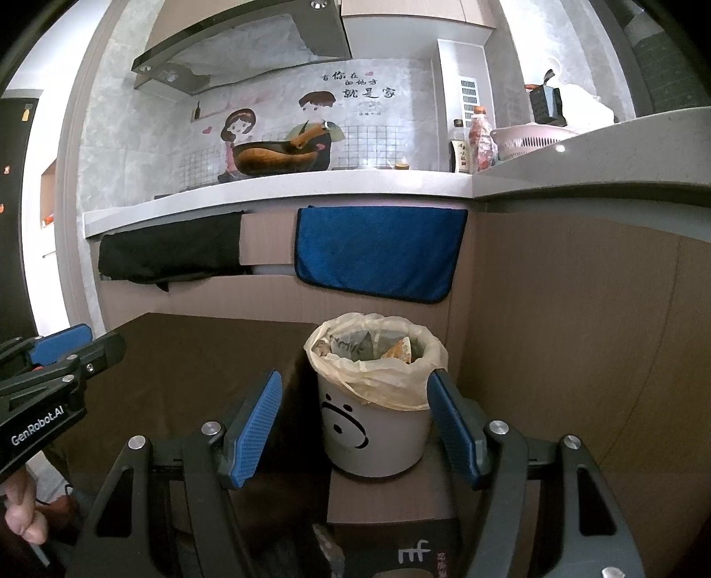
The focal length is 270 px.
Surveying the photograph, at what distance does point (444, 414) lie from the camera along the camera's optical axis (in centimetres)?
9.1

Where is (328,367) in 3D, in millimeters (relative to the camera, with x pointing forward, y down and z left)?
(422, 105, 40)

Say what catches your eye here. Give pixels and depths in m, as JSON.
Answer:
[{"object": "trash bin", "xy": [376, 414], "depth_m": 0.416}]

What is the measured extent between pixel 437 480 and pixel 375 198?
63.1 cm

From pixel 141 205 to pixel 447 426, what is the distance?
92.1 cm

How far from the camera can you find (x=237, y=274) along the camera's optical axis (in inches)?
26.23

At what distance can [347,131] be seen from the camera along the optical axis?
3.373ft

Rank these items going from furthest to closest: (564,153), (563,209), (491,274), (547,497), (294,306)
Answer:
(294,306), (491,274), (563,209), (564,153), (547,497)

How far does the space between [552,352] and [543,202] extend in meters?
0.20

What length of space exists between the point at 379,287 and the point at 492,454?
0.57 meters

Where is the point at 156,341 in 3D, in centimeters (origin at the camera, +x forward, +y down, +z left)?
(52.3, 9.6, 46.8)

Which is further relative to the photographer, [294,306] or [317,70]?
[317,70]

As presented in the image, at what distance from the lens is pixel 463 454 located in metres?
0.07

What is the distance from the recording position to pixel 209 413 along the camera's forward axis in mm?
322

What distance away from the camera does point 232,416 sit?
8.0 centimetres

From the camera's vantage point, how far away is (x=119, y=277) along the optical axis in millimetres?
690

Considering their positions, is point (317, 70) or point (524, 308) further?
point (317, 70)

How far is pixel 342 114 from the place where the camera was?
1.00 metres
